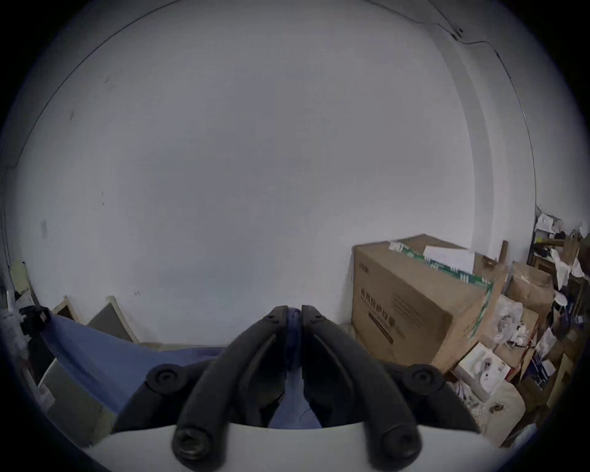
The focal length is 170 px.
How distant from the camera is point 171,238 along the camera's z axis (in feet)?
2.276

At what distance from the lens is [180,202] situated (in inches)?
26.31

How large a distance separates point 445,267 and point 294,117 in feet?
2.952

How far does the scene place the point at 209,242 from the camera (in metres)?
0.732

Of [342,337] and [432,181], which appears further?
[432,181]

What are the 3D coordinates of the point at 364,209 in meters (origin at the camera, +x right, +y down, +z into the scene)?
(0.339, -0.131, 0.801)

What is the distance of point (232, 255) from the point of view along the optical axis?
0.765 metres

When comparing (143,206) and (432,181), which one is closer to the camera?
(143,206)

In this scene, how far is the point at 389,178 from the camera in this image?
2.533 ft

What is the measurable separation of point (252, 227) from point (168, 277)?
1.731ft

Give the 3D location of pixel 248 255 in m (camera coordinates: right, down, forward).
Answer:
(-0.212, 0.088, 0.777)

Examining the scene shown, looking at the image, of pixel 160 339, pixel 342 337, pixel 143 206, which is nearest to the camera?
pixel 342 337

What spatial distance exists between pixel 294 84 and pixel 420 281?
971 millimetres

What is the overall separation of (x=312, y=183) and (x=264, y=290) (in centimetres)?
55.4

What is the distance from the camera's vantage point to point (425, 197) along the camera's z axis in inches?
32.10

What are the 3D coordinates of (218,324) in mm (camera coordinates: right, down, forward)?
(-420, 483, 826)

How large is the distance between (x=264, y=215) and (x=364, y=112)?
713 millimetres

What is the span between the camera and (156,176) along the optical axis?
2.014 ft

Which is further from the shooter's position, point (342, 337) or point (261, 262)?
point (261, 262)

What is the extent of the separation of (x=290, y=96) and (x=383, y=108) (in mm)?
490

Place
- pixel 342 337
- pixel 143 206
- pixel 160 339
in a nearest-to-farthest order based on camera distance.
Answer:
pixel 342 337 → pixel 143 206 → pixel 160 339

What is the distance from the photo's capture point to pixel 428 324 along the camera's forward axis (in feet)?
1.234

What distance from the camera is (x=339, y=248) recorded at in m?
0.844
